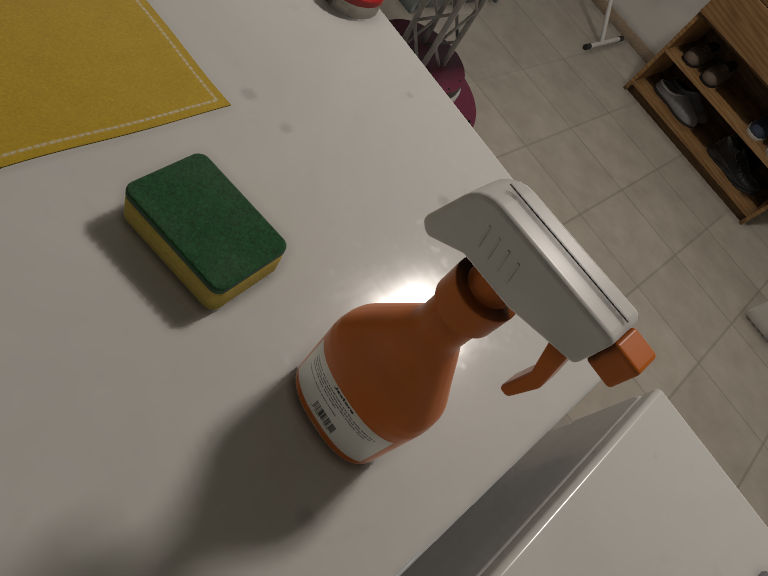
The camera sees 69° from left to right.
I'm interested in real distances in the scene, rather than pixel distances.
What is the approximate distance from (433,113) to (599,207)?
5.703 feet

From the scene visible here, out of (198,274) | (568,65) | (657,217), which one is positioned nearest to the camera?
(198,274)

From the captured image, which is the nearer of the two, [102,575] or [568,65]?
[102,575]

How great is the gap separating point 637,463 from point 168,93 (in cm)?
49.2

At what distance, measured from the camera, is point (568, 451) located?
1.724ft

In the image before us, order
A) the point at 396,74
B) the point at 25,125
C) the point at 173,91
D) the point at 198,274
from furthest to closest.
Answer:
1. the point at 396,74
2. the point at 173,91
3. the point at 25,125
4. the point at 198,274

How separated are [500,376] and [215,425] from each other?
0.747ft

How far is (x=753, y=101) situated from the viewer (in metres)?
2.619

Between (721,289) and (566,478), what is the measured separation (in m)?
2.131

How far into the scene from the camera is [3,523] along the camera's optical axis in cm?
27.9

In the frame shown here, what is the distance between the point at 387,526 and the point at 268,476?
8.4cm

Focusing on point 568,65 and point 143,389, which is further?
point 568,65

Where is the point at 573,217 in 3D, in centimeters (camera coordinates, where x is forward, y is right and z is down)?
(203.2, 69.0, -25.7)

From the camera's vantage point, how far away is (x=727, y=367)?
78.84 inches

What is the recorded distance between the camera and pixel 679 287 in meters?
2.107

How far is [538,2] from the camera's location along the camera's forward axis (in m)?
2.721

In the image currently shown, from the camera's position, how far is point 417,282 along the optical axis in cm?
46.4

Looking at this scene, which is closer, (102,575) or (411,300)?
(102,575)

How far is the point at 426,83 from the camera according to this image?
597 millimetres

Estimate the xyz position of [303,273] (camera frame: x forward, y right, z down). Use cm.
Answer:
(42.1, -6.1, -1.1)

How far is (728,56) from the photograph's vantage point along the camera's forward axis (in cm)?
263.6

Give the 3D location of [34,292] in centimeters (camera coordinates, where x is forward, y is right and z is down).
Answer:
(33.5, -21.0, 0.3)

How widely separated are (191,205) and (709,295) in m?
2.273
